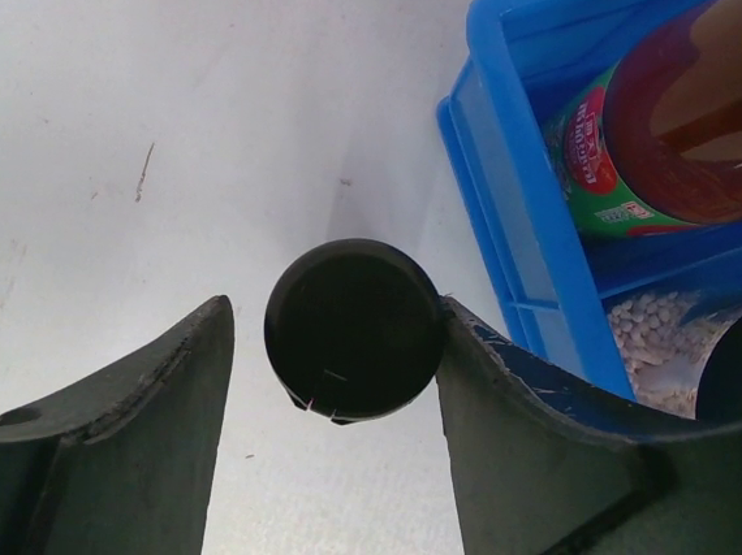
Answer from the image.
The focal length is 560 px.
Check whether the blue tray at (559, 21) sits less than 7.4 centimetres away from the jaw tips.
No

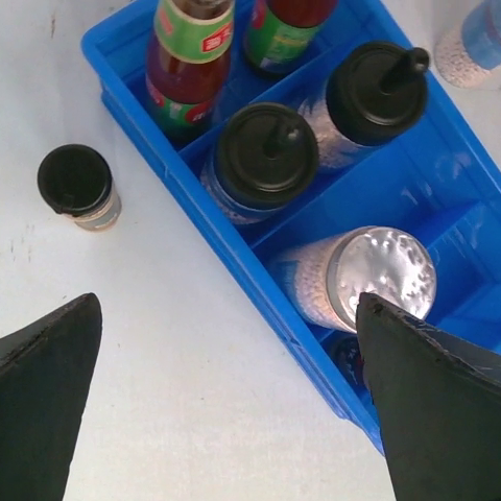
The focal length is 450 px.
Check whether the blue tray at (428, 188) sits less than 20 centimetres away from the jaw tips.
No

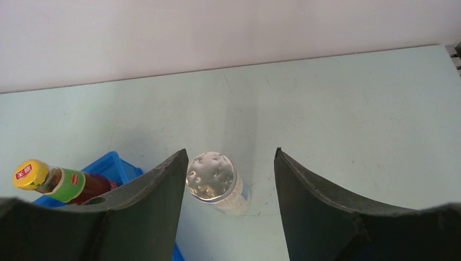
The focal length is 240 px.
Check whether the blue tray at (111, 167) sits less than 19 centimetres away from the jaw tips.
No

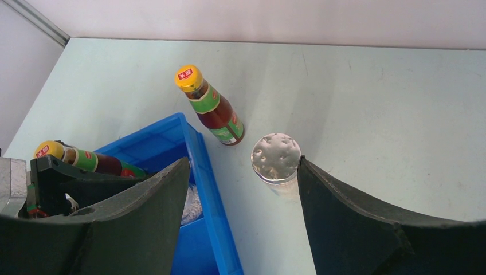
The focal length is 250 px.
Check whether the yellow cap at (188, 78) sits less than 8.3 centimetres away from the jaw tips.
No

